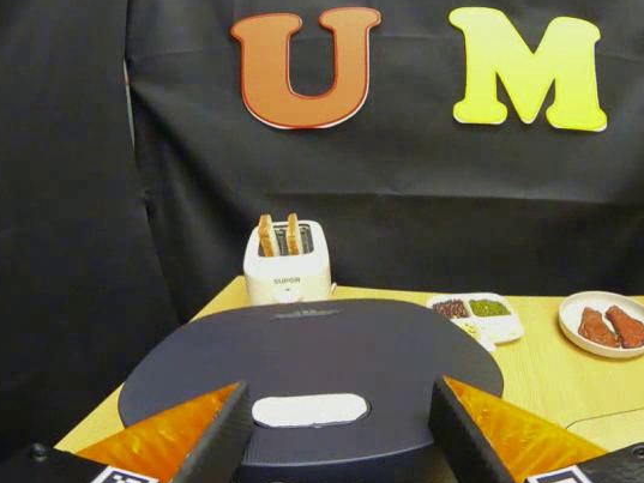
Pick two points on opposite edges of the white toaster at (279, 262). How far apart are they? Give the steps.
Real span ≈ 11.4 cm
Opposite edges: (244, 266), (329, 258)
Span in pixels = √((329 − 244)² + (266 − 258)²) = 85 px
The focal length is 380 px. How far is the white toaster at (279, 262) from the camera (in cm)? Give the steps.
Distance = focal length × real span ÷ span in pixels = 380 × 11.4 ÷ 85 = 51.0 cm
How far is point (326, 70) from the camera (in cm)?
68.7
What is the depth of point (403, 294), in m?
0.712
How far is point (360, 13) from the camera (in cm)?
63.3
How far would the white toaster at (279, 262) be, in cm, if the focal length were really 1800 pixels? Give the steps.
Distance = focal length × real span ÷ span in pixels = 1800 × 11.4 ÷ 85 = 241.4 cm
